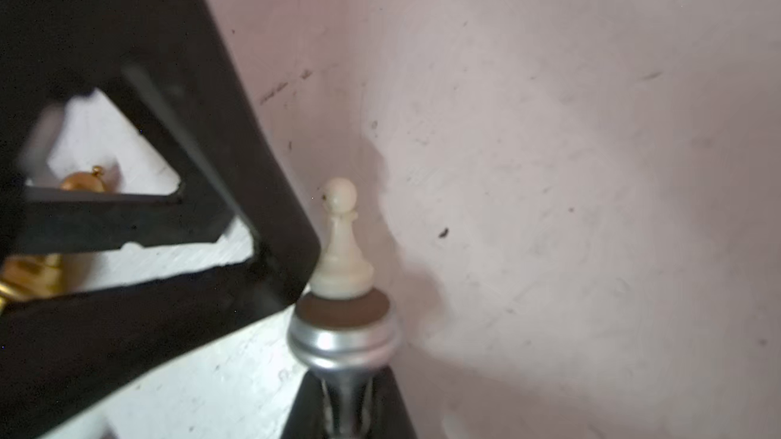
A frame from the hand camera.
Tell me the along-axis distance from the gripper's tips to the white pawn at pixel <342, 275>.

Around 11 mm

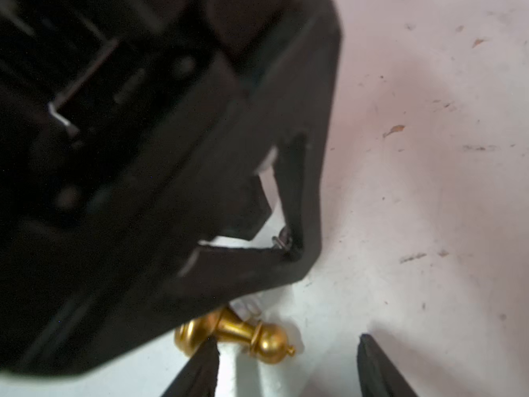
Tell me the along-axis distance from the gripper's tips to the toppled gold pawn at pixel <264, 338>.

Around 7 mm

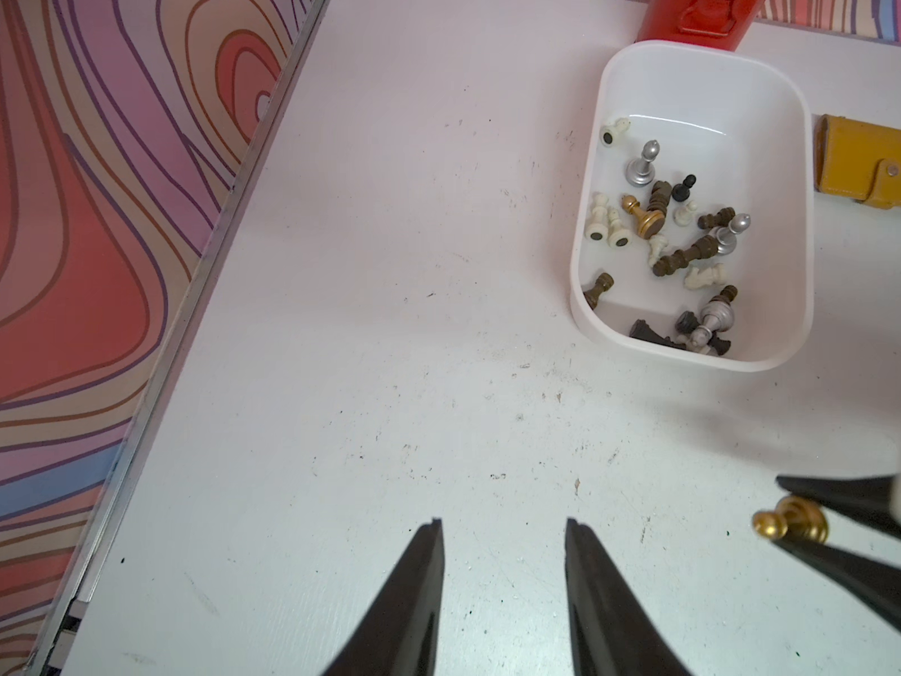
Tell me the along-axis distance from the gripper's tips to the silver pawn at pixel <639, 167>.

Around 301 mm

